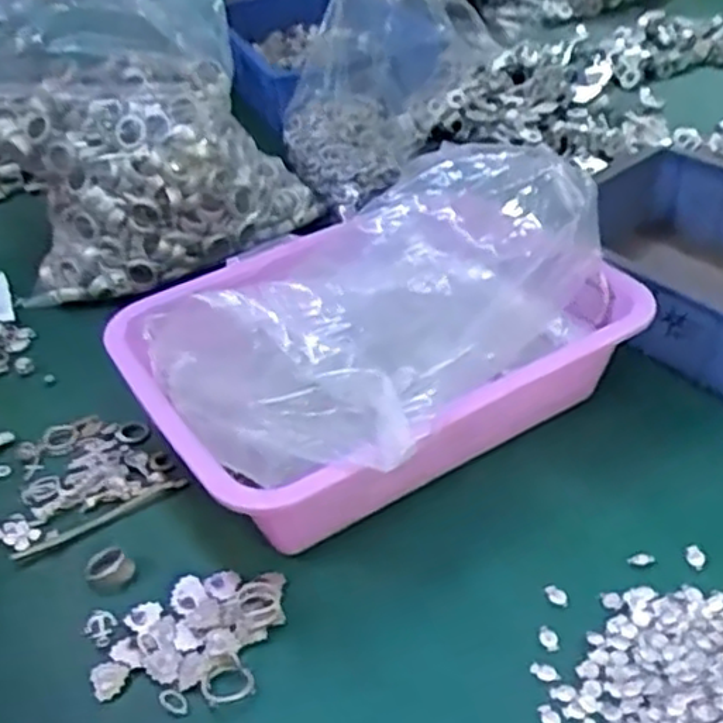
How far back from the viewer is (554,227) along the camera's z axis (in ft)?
1.72

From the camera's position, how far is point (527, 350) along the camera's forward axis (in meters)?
0.52

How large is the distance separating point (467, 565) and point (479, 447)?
3.28 inches

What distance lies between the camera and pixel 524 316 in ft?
1.66

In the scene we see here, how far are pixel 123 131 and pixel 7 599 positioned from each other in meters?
0.34

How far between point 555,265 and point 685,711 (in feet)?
0.83

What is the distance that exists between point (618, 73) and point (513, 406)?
60.5 cm

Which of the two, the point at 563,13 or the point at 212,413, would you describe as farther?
the point at 563,13

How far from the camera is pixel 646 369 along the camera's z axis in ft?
1.93

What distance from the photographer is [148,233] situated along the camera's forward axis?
0.67m

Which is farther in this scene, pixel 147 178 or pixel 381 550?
pixel 147 178

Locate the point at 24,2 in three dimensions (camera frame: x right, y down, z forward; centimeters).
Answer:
(-24.0, -25.6, 61.7)

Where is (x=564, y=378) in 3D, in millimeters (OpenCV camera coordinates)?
(120, 10, 513)

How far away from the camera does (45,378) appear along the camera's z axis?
0.63 metres

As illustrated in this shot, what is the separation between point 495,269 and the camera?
53.3 cm

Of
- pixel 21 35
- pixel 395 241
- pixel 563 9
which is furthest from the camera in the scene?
pixel 563 9

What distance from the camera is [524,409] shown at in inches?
20.98

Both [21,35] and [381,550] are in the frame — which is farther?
[21,35]

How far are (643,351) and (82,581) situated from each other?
1.277 feet

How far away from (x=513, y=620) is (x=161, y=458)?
0.25 m

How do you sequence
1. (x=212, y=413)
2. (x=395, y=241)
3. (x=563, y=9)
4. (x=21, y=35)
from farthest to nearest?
(x=563, y=9)
(x=21, y=35)
(x=395, y=241)
(x=212, y=413)

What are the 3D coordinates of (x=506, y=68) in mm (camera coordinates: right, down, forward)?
(160, -324, 965)

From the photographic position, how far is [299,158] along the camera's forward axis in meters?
0.83
